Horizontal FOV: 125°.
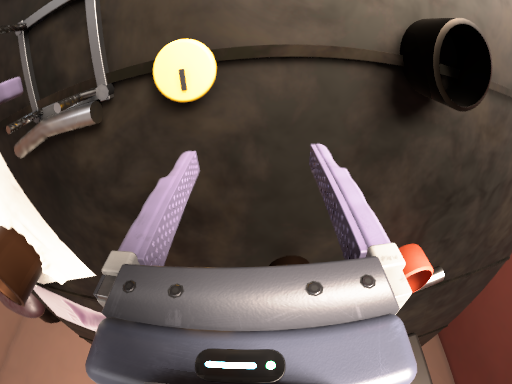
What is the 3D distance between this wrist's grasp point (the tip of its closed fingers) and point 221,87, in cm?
9.3

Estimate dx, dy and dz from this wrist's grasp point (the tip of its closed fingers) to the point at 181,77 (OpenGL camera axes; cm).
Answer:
(-6.3, 7.5, -1.5)

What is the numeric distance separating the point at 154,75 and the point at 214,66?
56 millimetres

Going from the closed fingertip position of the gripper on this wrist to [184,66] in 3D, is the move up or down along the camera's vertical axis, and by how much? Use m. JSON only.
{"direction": "up", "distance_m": 0.085}

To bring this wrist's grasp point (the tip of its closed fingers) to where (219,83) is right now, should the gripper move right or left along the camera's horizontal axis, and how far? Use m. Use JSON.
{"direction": "left", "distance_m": 0.033}

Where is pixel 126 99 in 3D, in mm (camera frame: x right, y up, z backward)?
(-139, 99, -212)

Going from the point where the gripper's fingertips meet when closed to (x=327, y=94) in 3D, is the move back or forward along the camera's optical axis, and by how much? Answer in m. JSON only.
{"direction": "forward", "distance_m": 0.046}

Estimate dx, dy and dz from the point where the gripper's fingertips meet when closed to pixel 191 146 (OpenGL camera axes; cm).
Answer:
(-6.8, 2.5, -7.9)

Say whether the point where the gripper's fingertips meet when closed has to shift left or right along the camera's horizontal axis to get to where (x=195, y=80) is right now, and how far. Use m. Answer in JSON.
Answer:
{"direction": "left", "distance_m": 0.051}

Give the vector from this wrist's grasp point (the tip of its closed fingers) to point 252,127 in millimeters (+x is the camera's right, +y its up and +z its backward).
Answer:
(-2, 41, -68)

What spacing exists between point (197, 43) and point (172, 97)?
54 mm

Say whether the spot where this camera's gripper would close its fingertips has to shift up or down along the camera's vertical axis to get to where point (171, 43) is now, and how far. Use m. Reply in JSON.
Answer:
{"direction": "up", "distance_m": 0.104}

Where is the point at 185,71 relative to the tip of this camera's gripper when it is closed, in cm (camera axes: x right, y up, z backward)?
(-6.0, 8.1, -1.4)

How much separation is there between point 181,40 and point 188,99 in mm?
55

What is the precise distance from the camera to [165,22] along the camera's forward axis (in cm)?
17.0

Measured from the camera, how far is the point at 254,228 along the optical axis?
311 millimetres

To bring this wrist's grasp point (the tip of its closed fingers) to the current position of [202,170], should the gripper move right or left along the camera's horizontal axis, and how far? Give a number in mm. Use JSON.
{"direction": "left", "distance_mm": 59}

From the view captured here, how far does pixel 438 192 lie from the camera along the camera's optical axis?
279mm

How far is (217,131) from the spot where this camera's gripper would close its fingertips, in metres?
0.088

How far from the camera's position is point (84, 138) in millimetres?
234
